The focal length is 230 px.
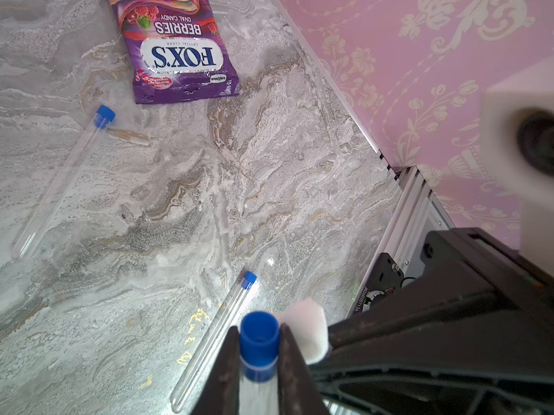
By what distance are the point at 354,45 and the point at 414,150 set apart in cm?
24.3

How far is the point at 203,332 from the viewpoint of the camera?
278 millimetres

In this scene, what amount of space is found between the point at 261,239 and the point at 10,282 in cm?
25.9

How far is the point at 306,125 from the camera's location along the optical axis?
0.394 meters

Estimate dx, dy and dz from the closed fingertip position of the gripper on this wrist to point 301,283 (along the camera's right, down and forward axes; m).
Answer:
(0.043, 0.058, 0.263)

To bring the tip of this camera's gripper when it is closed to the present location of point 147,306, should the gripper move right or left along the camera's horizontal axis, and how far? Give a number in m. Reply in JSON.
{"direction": "left", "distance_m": 0.136}

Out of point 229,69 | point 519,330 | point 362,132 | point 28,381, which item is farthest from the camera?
point 362,132

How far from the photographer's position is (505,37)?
340mm

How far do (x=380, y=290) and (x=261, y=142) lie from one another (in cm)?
32.1

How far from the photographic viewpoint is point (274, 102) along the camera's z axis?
36.4cm

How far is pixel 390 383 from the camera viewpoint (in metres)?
0.106

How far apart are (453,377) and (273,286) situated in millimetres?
263

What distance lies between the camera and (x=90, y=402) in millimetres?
216

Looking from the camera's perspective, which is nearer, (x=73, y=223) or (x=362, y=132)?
(x=73, y=223)

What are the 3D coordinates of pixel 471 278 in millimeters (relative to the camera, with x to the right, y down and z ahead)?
(78, 27, 101)

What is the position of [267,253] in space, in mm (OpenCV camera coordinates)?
(-16, 61, 333)

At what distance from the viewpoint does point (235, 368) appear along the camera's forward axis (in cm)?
7.2

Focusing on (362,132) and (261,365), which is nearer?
(261,365)

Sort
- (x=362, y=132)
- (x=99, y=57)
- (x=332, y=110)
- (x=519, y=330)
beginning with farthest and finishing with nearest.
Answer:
1. (x=362, y=132)
2. (x=332, y=110)
3. (x=99, y=57)
4. (x=519, y=330)

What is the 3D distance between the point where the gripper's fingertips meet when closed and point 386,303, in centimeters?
5.5

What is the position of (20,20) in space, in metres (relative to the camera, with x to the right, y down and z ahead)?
(-0.258, -0.176, 0.212)

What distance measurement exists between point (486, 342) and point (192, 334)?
272mm

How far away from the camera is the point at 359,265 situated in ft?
1.398

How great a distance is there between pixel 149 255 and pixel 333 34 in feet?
1.569

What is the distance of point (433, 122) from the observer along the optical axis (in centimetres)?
46.9

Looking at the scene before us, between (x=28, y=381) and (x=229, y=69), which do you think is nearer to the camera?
(x=28, y=381)

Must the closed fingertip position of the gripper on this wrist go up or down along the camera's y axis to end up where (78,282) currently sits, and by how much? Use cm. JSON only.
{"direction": "down", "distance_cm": 2.1}
